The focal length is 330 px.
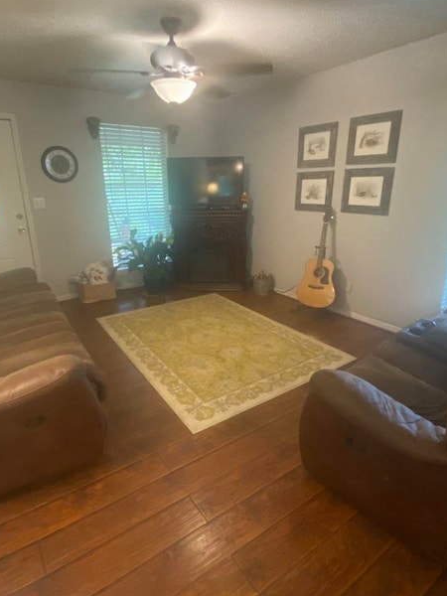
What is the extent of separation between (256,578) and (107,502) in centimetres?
70

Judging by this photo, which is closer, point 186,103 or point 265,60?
point 265,60

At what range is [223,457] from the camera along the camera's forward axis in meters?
1.75

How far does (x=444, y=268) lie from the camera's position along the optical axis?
2.79m

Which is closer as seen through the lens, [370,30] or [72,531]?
[72,531]

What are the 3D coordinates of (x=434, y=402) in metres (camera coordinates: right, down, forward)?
(0.95, 0.47, 1.54)

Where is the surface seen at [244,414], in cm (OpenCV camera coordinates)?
(13, 71, 206)

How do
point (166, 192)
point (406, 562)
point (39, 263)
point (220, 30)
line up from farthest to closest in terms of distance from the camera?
point (166, 192) > point (39, 263) > point (220, 30) > point (406, 562)

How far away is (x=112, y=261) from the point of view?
4.32 m

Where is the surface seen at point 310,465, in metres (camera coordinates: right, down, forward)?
(0.39, 0.76, 1.55)

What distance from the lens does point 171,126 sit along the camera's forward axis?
4.28m

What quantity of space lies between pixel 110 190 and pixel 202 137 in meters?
1.54

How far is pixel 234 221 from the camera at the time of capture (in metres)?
4.23

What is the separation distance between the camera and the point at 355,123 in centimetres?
314

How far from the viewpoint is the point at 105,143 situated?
3964mm

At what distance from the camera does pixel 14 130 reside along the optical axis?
3.39 meters

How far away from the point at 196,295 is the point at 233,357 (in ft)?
5.56

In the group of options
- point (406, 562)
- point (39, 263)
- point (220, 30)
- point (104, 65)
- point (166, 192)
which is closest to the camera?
point (406, 562)

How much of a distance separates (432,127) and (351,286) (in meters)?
1.53

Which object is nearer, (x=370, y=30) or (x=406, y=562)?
(x=406, y=562)

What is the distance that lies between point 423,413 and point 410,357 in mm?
480

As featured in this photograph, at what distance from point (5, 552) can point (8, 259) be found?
318cm

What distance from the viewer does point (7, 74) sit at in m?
3.10
